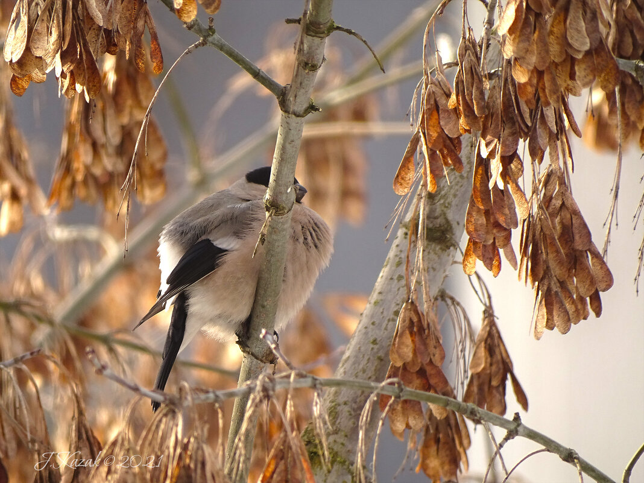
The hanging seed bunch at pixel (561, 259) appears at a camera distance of 588 millimetres.
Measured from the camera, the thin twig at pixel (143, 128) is 610 millimetres away.
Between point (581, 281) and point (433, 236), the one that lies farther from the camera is point (433, 236).
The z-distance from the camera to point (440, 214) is 717 millimetres.
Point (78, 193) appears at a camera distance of 821 millimetres.
